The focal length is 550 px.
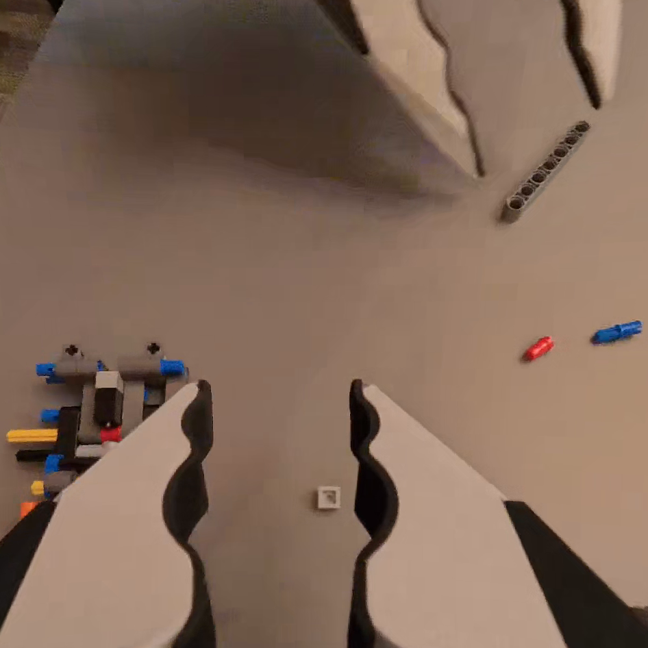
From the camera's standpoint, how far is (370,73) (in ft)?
0.982

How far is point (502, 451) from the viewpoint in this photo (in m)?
0.205

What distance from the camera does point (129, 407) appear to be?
0.205m

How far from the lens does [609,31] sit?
0.216 m

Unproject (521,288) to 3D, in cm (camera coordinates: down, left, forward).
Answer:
(-0.9, -7.9, 23.9)

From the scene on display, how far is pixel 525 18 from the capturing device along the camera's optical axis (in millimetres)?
313

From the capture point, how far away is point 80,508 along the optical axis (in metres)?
0.083

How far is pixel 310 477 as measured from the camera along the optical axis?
7.90 inches

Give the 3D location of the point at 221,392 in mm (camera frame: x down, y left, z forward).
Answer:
(31, 42, 219)

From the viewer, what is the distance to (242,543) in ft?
0.617

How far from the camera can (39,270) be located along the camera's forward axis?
24.9cm
